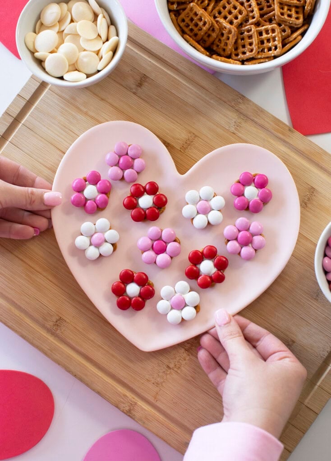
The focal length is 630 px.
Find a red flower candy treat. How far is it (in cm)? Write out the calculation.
Location: (206, 267)
Edges: (200, 287), (213, 245)
Apparent size = sqrt((213 - 200)^2 + (287 - 245)^2) = 44 px
Real size ≈ 4.0 cm
Distance = focal length * real size / apparent size = 630 * 4.0 / 44 = 57.3 cm
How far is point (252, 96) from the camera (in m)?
0.597
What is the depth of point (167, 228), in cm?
57.8
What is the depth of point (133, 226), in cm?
58.0
